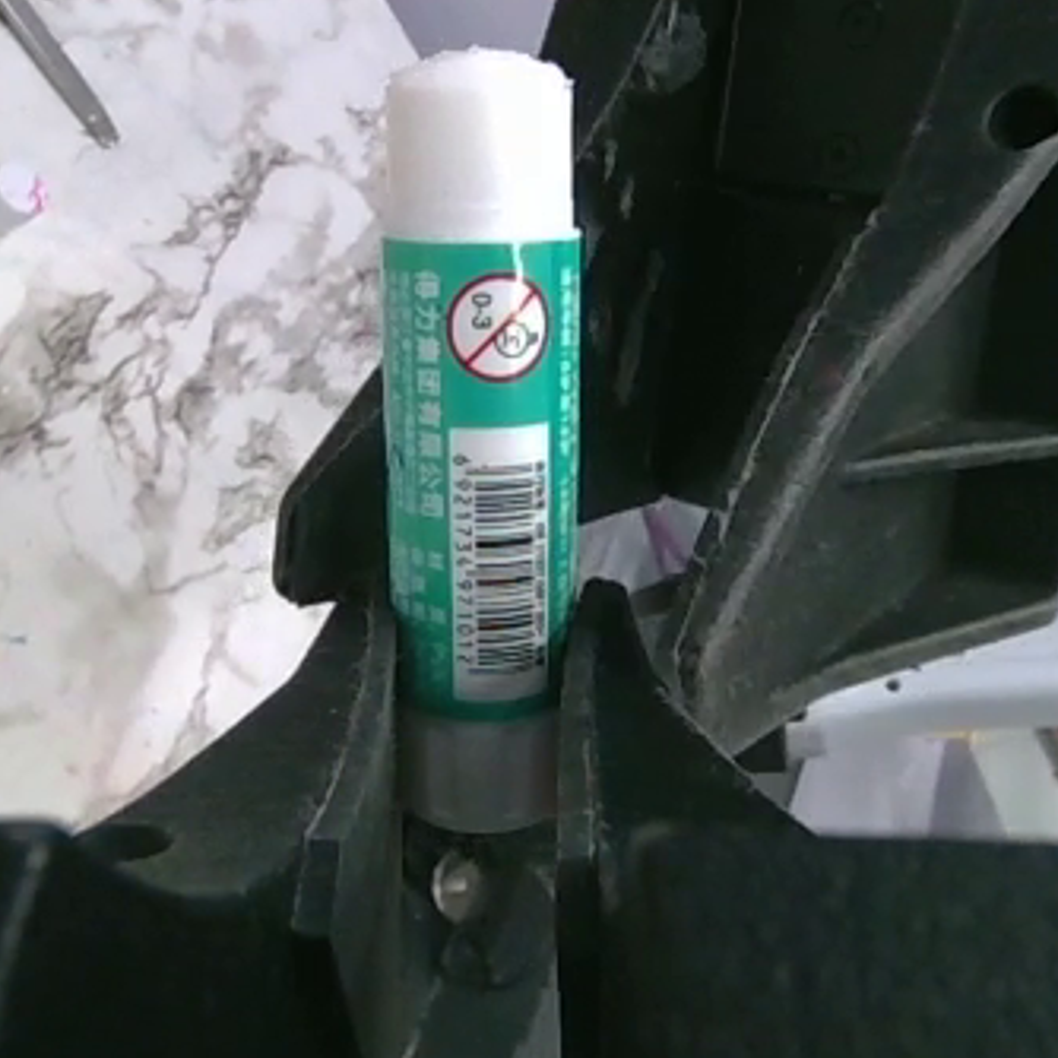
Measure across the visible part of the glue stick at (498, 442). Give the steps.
Actual size ≈ 1.8 cm
Opposite edges: (388, 444), (578, 441)
Apparent size = √((578 − 388)² + (444 − 441)²) = 190 px
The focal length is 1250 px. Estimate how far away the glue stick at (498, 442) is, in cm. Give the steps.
Distance from the camera = focal length × actual size / apparent size = 1250 × 1.8 / 190 = 11.8 cm
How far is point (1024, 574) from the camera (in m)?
0.162
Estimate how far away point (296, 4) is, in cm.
60.4
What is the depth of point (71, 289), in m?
0.442
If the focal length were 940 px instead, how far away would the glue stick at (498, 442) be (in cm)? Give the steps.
Distance from the camera = focal length × actual size / apparent size = 940 × 1.8 / 190 = 8.9 cm
